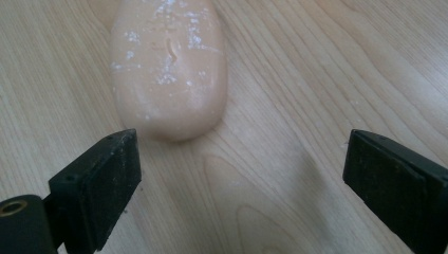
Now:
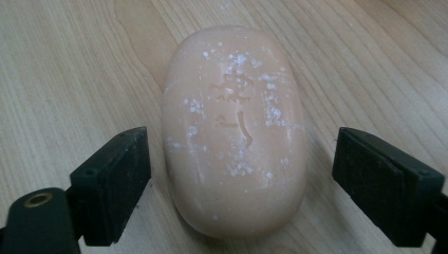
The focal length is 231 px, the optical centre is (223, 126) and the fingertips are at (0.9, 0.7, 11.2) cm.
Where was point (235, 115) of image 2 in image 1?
[164, 41]
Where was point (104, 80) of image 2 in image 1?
[64, 34]
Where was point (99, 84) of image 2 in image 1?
[61, 38]
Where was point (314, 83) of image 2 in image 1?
[243, 31]
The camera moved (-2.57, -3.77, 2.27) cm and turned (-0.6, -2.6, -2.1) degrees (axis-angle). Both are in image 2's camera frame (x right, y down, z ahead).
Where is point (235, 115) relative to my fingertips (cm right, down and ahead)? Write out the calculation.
Match in image 1: (164, 41)
Lens distortion: small
Without the rotation = (164, 41) rotated by (0.6, 2.6, 2.1) degrees = (178, 37)
Parallax in y = 37 - 115 = -78 px
Pixels from centre = 37 - 126 = -89 px
Depth = (focal length * move down - pixels from centre * move ahead) / parallax = (231 * (-3.77) - (-89) * 2.27) / (-78) = (-870.87 - (-202.03)) / (-78) = -668.84 / (-78) = 8.6 cm
Right of the camera = (x - centre x) * depth / focal length = (235 - 223) * 8.6 / 231 = 0.4 cm
Down from the camera = (y - centre y) * depth / focal length = (115 - 126) * 8.6 / 231 = -0.4 cm
Offset = (right, down, depth) - fingertips = (0.4, -0.4, 8.6) - (0.9, 0.7, 11.2) = (-0.5, -1.1, -2.6) cm
Would closing now pinch that exact spot? no
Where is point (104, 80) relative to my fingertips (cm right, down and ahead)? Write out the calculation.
Match in image 1: (64, 34)
Lens distortion: small
Without the rotation = (64, 34) rotated by (0.6, 2.6, 2.1) degrees = (82, 28)
Parallax in y = 28 - 80 = -52 px
Pixels from centre = 28 - 126 = -98 px
Depth = (focal length * move down - pixels from centre * move ahead) / parallax = (231 * (-3.77) - (-98) * 2.27) / (-52) = (-870.87 - (-222.46)) / (-52) = -648.41 / (-52) = 12.5 cm
Right of the camera = (x - centre x) * depth / focal length = (104 - 223) * 12.5 / 231 = -6.4 cm
Down from the camera = (y - centre y) * depth / focal length = (80 - 126) * 12.5 / 231 = -2.5 cm
Offset = (right, down, depth) - fingertips = (-6.4, -2.5, 12.5) - (0.9, 0.7, 11.2) = (-7.3, -3.2, 1.3) cm
Would closing now pinch that exact spot? no
